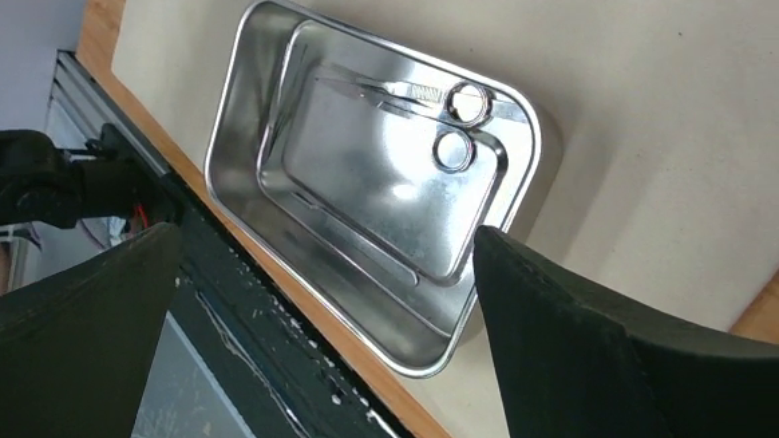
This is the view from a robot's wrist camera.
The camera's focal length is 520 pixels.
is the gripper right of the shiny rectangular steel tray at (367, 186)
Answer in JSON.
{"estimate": false}
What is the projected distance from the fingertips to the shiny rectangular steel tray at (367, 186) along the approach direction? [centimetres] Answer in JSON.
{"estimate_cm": 13}
